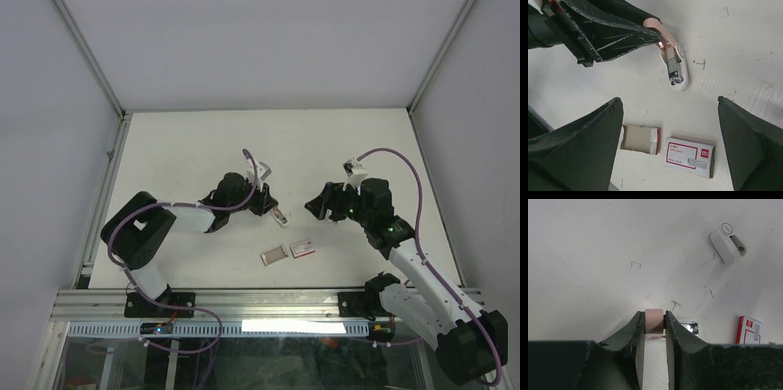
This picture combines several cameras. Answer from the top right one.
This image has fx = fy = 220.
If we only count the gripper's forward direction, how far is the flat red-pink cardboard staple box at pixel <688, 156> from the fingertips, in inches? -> 0.5 in forward.
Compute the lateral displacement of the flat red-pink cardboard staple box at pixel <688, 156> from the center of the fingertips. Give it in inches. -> 0.9 in right, more or less.
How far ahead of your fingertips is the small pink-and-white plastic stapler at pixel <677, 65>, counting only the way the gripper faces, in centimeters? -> Roughly 11.6 cm ahead of the tips.
